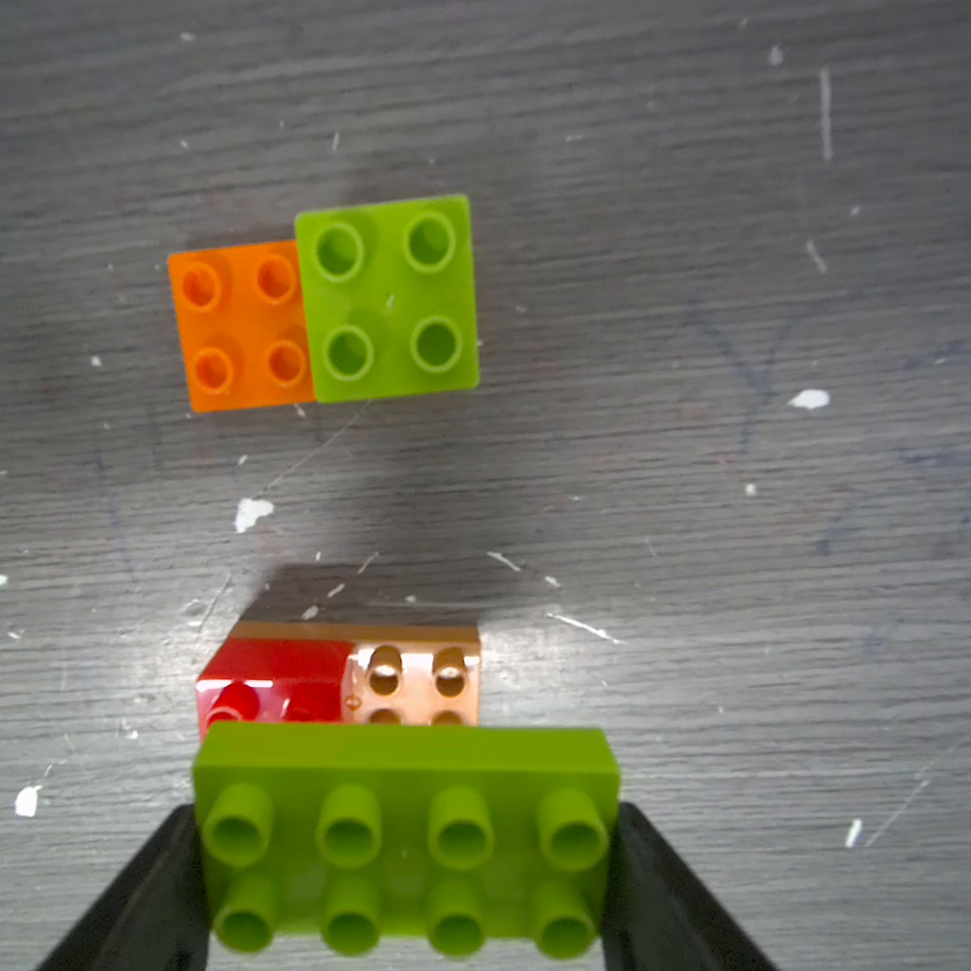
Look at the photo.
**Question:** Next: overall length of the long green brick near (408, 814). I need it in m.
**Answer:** 0.06 metres

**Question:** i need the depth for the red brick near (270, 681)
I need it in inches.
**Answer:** 5 inches

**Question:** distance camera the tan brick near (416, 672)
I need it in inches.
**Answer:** 5 inches

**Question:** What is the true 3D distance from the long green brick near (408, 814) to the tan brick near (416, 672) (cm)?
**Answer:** 5 centimetres

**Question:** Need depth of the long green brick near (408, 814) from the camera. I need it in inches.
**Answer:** 3 inches

